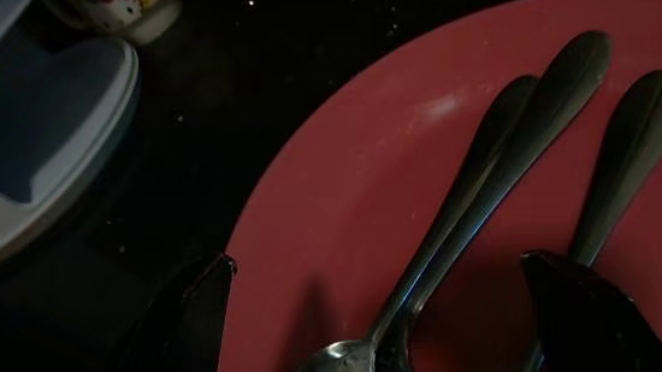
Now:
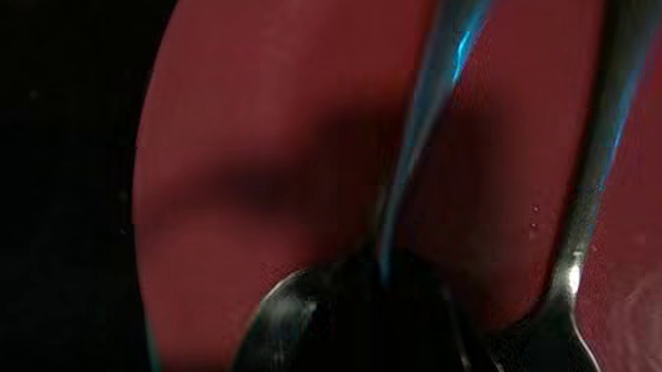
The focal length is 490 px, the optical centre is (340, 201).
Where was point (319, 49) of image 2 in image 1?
[391, 190]
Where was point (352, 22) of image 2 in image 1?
[416, 175]
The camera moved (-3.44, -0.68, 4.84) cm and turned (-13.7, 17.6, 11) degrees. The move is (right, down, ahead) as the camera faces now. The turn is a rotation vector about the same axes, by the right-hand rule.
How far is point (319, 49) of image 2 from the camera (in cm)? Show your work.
Same point in image 1: (391, 190)
Lens distortion: small
Corrected for the turn = (391, 190) rotated by (13.7, -17.6, -11) degrees = (223, 73)
Shift in x = 223 - 319 = -96 px
Pixels from centre = 223 - 340 = -117 px
Depth = (focal length * move right - pixels from centre * move ahead) / shift = (490 * (-3.44) - (-117) * 4.84) / (-96) = (-1685.6 - (-566.28)) / (-96) = -1119.32 / (-96) = 11.7 cm
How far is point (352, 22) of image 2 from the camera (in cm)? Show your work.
Same point in image 1: (416, 175)
Lens distortion: small
Corrected for the turn = (416, 175) rotated by (13.7, -17.6, -11) degrees = (246, 53)
Shift in x = 246 - 352 = -106 px
Pixels from centre = 246 - 340 = -94 px
Depth = (focal length * move right - pixels from centre * move ahead) / shift = (490 * (-3.44) - (-94) * 4.84) / (-106) = (-1685.6 - (-454.96)) / (-106) = -1230.64 / (-106) = 11.6 cm
